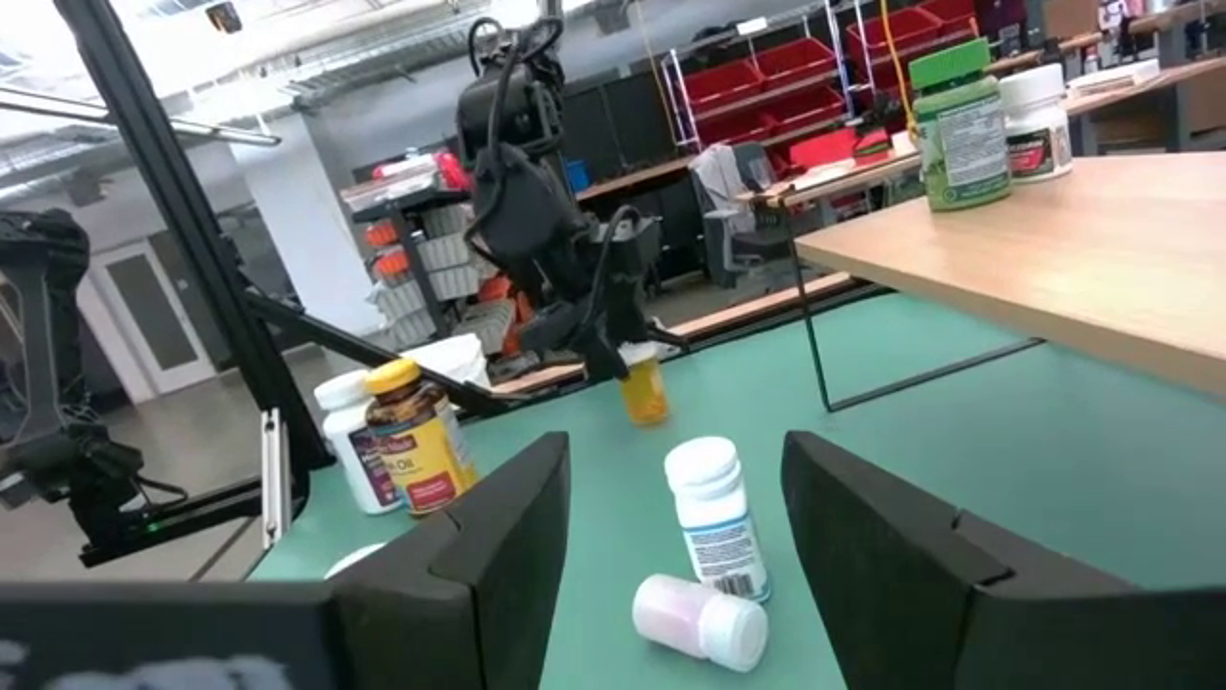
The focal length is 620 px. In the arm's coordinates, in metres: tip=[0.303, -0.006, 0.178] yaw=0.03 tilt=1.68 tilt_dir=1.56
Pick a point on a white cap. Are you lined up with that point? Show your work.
White cap: pixel (734, 629)
Spot straight below the gripper: below the image
Offset right in the image ≈ -0.005 m
Offset up in the image ≈ 0.145 m
Image right, in the arm's axes = (cos(yaw), sin(yaw)) = (cos(0.03), sin(0.03)) = (1.000, 0.030)
Image up, in the arm's axes = (-sin(yaw), cos(yaw)) = (-0.030, 1.000)
Move = offset right × image right + offset up × image up = -0.005 × (1.000, 0.030) + 0.145 × (-0.030, 1.000) = (-0.009, 0.145) m
Goal = tip + move = (0.303, -0.006) + (-0.009, 0.145) = (0.294, 0.139) m
Length of the move = √((-0.009)² + 0.145²) = 0.145 m
Lined up (within 0.02 m)? 0.145 ≥ 0.02, so no
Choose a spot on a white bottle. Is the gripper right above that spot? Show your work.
White bottle: pixel (700, 462)
Spot straight below the gripper: below the image
Offset right in the image ≈ 0.003 m
Offset up in the image ≈ 0.195 m
Image right, in the arm's axes = (cos(yaw), sin(yaw)) = (cos(0.03), sin(0.03)) = (1.000, 0.030)
Image up, in the arm's axes = (-sin(yaw), cos(yaw)) = (-0.030, 1.000)
Move = offset right × image right + offset up × image up = 0.003 × (1.000, 0.030) + 0.195 × (-0.030, 1.000) = (-0.003, 0.195) m
Goal = tip + move = (0.303, -0.006) + (-0.003, 0.195) = (0.300, 0.189) m
Length of the move = √((-0.003)² + 0.195²) = 0.195 m
Lined up (within 0.02 m)? 0.195 ≥ 0.02, so no
